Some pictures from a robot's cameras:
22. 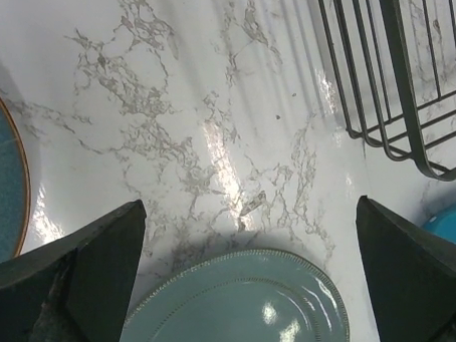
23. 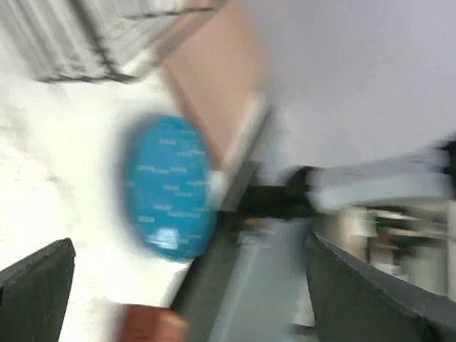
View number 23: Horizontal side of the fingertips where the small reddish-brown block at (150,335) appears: left
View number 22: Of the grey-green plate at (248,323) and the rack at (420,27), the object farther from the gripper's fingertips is the rack.
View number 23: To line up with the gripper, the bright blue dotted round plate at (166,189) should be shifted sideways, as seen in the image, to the right.
